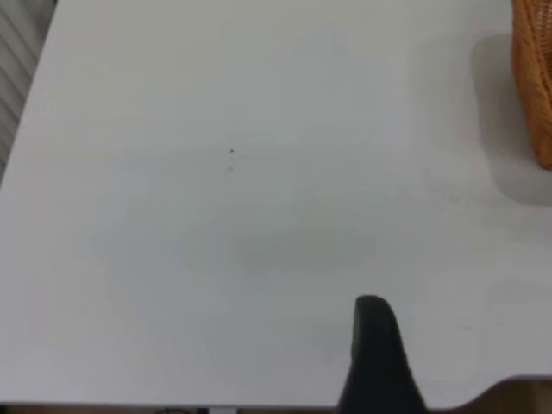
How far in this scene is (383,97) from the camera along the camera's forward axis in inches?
19.63

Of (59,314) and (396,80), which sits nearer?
(59,314)

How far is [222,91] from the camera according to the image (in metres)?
0.497

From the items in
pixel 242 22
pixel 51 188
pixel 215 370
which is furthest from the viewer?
pixel 242 22

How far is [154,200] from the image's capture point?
443 mm

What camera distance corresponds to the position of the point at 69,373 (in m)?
0.371

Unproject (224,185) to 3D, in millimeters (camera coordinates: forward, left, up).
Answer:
(447, 49, 23)

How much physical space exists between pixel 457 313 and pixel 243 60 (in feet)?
1.001

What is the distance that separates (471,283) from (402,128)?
0.509 feet

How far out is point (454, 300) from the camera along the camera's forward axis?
395 mm

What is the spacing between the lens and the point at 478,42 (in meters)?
0.536

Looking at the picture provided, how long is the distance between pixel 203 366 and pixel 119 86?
282 millimetres

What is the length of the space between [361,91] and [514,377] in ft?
0.911

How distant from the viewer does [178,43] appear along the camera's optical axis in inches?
21.01

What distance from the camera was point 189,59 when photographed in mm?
522

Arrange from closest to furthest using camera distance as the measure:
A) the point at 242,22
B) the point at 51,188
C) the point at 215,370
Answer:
1. the point at 215,370
2. the point at 51,188
3. the point at 242,22

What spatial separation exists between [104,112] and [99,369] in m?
0.241

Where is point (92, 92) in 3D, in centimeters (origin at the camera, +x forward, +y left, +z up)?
(50.7, 18.0, 11.5)

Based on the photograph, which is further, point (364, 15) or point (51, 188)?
point (364, 15)

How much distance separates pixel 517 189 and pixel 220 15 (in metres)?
0.340

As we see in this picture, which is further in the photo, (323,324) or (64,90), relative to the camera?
(64,90)

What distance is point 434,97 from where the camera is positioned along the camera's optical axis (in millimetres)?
499

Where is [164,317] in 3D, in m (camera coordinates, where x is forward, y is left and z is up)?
(0.390, 0.087, -0.077)
